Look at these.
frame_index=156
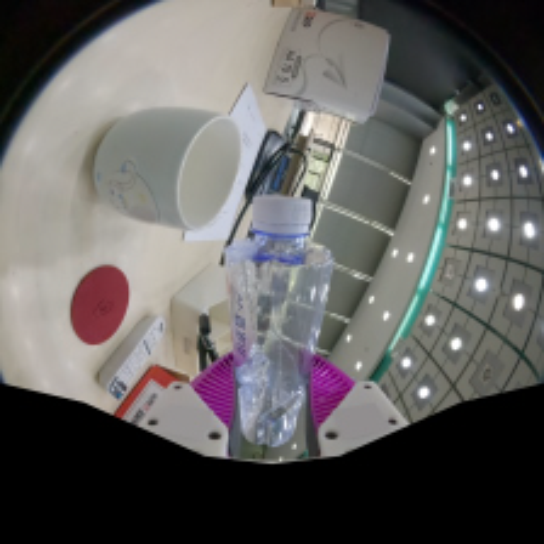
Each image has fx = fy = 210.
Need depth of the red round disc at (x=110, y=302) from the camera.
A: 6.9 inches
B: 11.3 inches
A
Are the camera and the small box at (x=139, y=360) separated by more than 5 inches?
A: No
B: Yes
B
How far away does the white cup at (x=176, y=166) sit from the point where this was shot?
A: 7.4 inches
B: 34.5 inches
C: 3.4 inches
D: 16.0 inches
C
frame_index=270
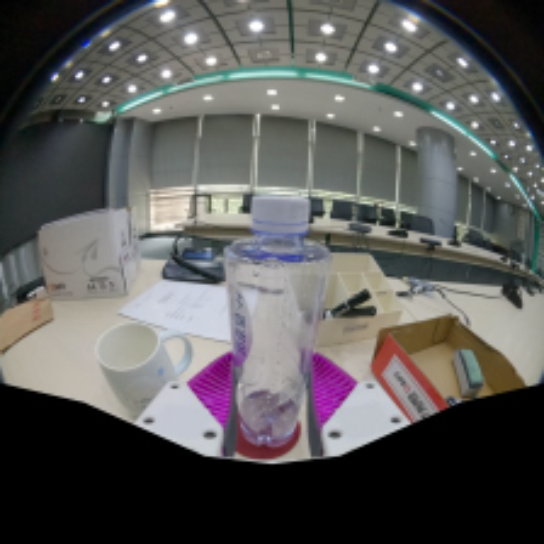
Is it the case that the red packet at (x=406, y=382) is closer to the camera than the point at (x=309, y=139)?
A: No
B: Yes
B
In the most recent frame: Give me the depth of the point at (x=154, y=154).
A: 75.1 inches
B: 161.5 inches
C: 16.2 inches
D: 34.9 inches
B
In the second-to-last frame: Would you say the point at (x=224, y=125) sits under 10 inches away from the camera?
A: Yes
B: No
A
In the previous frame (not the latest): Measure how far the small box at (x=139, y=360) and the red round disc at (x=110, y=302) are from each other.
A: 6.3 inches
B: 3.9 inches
B
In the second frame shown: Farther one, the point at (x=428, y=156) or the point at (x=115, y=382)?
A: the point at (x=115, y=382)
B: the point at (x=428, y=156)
B
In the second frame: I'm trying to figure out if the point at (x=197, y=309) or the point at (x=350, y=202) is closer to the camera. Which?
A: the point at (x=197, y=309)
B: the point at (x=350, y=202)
A
